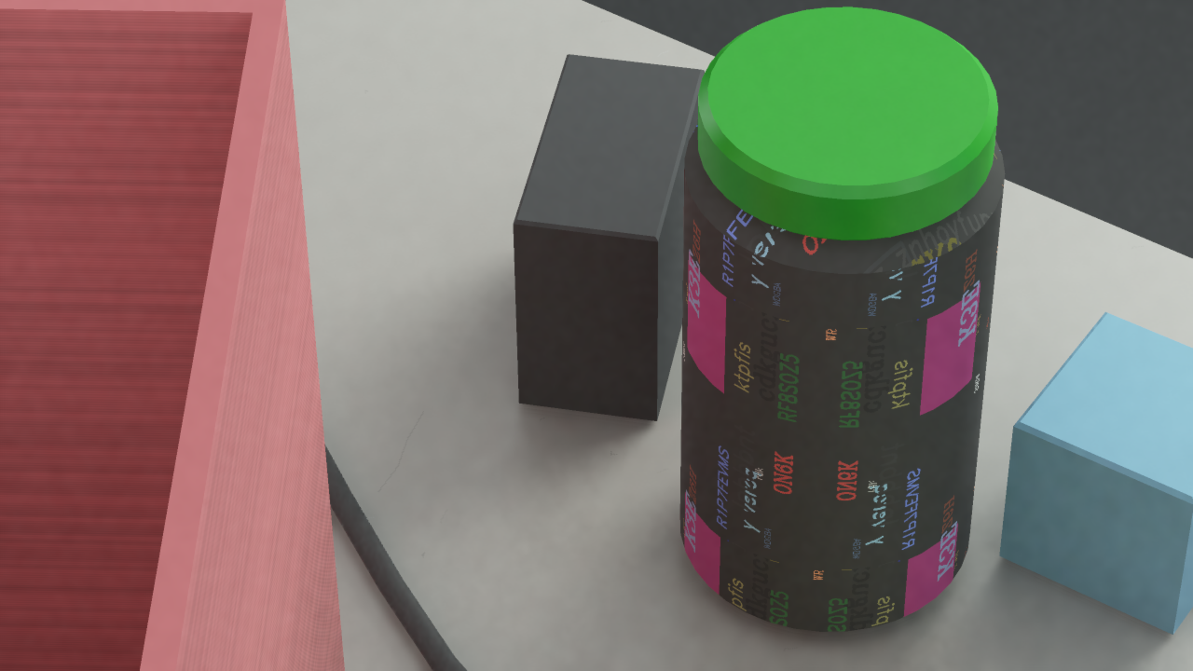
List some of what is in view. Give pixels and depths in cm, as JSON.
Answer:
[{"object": "box", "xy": [605, 239], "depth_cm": 80.2}]

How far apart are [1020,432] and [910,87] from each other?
98 millimetres

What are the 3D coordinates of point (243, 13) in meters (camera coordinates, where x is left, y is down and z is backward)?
(0.062, -0.057, -0.605)

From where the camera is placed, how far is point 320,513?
0.680m

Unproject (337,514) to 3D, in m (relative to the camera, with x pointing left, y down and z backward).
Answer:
(0.061, 0.043, -0.814)

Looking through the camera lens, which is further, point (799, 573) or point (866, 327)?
point (799, 573)

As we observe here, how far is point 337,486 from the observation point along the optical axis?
2.684 feet

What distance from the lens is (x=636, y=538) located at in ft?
2.668

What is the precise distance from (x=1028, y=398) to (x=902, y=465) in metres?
0.105

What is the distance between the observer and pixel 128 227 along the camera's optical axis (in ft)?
2.102

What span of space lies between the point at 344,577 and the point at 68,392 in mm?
148

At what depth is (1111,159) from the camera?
1.853 metres

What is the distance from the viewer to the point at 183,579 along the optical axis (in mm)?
507

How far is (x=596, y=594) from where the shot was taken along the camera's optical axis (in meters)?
0.800

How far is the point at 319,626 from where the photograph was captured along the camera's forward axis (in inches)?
26.83

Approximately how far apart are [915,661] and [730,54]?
15.2cm

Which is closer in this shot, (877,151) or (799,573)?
(877,151)

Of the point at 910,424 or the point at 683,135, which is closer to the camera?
the point at 910,424
